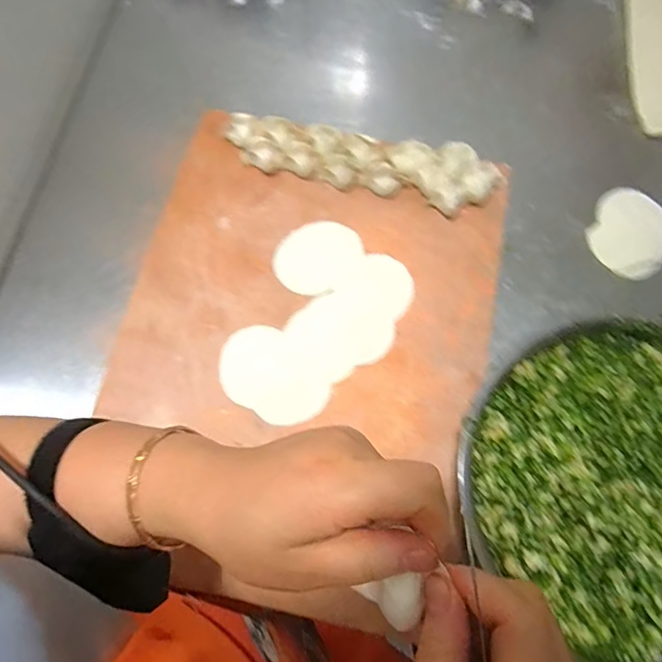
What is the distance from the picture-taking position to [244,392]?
46.0cm

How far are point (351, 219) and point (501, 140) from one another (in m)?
0.210

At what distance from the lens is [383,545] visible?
21.2 cm

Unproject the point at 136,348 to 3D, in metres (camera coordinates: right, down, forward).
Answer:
(-0.190, 0.017, 0.476)

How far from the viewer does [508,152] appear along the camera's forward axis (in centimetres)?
56.9

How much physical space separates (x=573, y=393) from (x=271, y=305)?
0.286 m

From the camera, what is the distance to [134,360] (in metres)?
0.471

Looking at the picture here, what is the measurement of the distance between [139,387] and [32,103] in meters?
0.282

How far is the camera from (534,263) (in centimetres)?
58.0

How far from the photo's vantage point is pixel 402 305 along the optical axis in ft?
1.615

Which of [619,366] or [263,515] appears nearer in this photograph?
[263,515]

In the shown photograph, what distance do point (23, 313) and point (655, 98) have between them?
74.5 cm

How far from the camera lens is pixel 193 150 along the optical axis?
549 mm

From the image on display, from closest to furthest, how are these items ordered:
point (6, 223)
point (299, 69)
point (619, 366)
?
point (619, 366) < point (6, 223) < point (299, 69)

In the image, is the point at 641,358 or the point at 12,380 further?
the point at 12,380

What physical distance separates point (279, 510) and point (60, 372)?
14.08 inches

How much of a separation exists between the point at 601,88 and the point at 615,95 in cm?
1.8

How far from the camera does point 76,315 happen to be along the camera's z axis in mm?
496

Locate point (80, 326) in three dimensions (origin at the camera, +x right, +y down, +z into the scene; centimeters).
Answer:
(-25.3, -0.4, 49.1)

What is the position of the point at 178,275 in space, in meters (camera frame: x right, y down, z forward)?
(-0.157, -0.057, 0.499)

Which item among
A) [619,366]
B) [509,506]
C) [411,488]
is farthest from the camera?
[619,366]

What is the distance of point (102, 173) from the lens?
546 mm

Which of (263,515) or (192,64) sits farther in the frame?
(192,64)
